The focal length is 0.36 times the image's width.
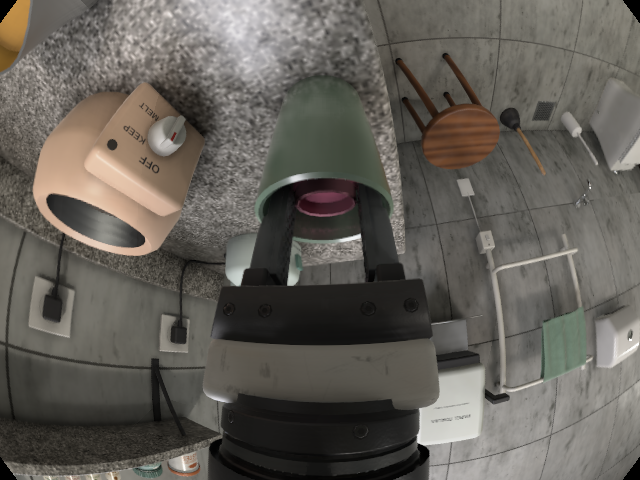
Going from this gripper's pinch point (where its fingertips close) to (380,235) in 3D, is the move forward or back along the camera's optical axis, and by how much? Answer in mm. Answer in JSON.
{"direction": "back", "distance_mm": 35}

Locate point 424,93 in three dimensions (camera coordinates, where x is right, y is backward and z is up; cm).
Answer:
(35.9, -63.4, 50.3)

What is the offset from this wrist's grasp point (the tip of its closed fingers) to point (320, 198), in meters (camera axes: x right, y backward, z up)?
(-0.003, -0.009, -0.001)

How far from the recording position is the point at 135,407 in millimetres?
274

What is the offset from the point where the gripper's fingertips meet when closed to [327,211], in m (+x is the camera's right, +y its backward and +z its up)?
(0.001, -0.013, -0.009)

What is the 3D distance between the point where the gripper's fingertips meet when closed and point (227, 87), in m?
0.109

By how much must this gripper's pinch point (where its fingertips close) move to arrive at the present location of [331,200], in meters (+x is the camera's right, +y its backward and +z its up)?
(0.004, -0.012, -0.002)

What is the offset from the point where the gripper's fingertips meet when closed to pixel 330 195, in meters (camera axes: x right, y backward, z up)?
(0.003, -0.006, 0.000)

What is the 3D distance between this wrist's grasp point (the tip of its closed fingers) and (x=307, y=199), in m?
0.014

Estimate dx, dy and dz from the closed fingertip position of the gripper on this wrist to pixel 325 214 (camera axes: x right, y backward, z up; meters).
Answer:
(0.000, -0.013, -0.010)

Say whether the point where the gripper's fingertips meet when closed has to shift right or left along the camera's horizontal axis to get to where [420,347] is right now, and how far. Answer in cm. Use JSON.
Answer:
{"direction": "right", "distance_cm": 2.4}

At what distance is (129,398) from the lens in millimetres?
271

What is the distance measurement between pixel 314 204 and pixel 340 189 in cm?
3.2

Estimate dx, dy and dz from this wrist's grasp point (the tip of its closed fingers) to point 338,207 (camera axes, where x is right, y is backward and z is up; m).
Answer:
(0.008, -0.011, -0.006)

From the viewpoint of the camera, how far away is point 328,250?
439 millimetres

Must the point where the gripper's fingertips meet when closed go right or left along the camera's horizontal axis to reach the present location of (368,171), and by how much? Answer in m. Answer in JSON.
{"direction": "right", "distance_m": 0.017}

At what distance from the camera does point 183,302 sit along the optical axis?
48.1cm

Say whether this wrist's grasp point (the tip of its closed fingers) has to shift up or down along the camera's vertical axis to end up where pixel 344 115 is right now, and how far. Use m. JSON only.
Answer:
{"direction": "up", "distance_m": 0.039}

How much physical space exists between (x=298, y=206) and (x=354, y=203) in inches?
1.21

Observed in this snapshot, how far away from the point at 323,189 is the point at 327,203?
0.032 meters
